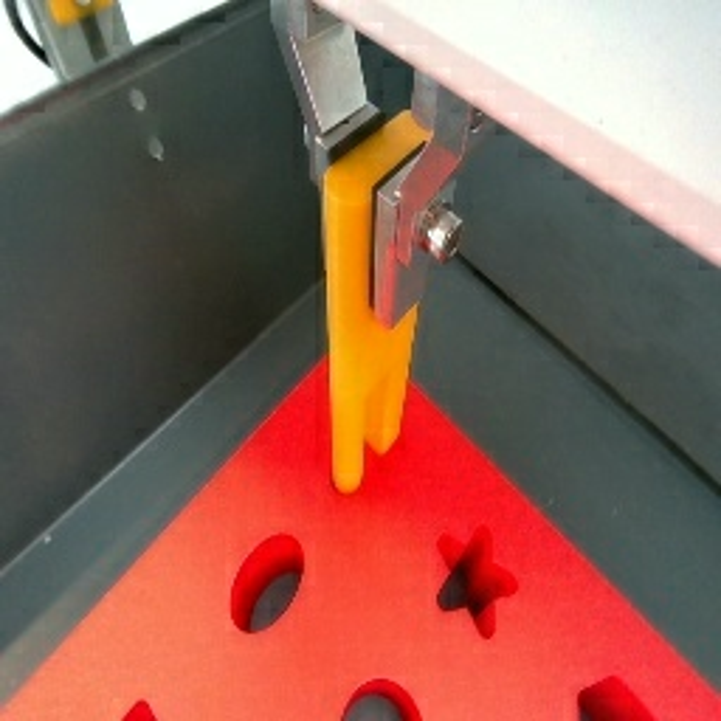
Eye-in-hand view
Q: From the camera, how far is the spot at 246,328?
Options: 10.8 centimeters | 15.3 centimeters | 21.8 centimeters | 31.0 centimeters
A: 31.0 centimeters
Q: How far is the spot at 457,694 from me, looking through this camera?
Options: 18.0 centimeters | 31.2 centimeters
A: 18.0 centimeters
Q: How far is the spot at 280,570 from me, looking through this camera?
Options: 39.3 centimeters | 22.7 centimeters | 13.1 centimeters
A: 22.7 centimeters
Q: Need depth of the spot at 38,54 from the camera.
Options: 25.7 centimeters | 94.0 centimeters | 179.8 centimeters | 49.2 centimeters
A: 25.7 centimeters
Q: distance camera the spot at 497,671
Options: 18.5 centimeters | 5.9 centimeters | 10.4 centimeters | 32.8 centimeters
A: 18.5 centimeters
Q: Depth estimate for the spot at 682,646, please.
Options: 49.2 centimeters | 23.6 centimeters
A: 23.6 centimeters
